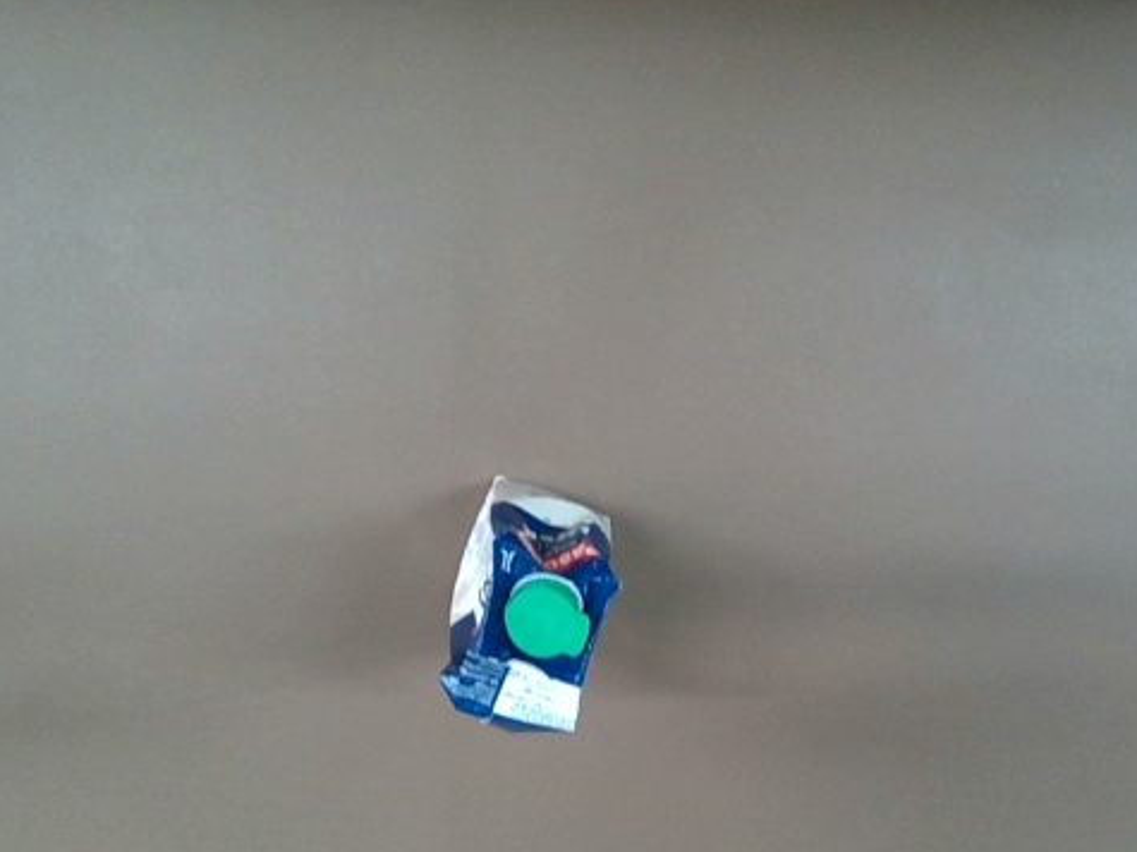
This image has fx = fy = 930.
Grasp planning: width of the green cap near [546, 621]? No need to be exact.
Approximately 3 cm.
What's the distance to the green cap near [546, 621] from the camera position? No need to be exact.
Approximately 38 cm.
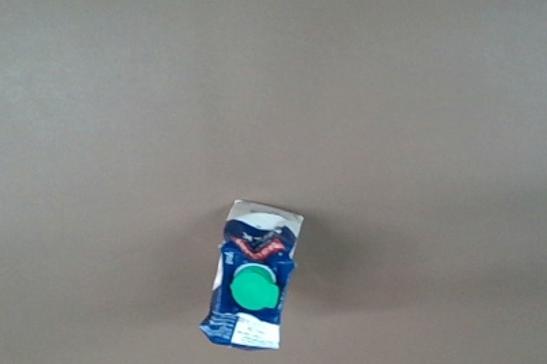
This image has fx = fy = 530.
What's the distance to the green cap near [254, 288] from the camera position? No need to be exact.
Approximately 38 cm.
